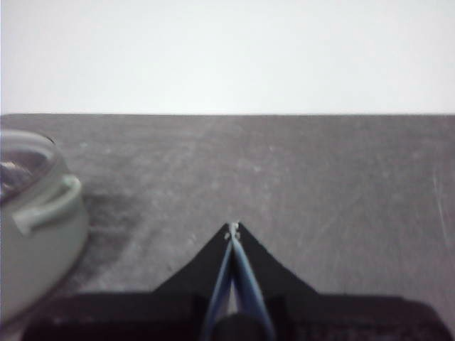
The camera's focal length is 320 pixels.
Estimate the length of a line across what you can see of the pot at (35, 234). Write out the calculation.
True size ≈ 18.9 cm
Opposite edges: (44, 136), (44, 293)
Size in pixels = 293 − 136 = 157 px
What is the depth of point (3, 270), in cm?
28.8
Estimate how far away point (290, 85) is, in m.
0.758
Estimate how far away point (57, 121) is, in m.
0.871
